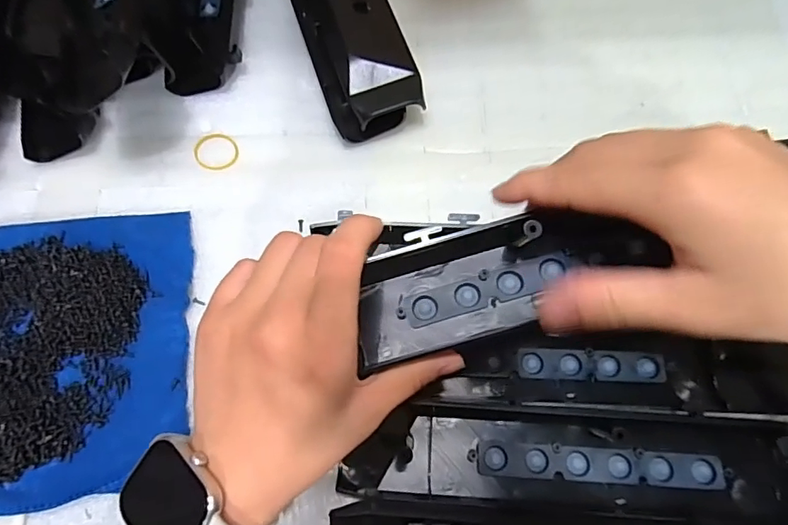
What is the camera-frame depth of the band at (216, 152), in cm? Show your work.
Opposite edges: (193, 152), (239, 152)
True size across the view ≈ 3.2 cm
Size in pixels = 239 - 193 = 46 px
Focal length ≈ 520 px
Distance from the camera = focal length · true size / size in pixels = 520 · 3.2 / 46 = 36.2 cm
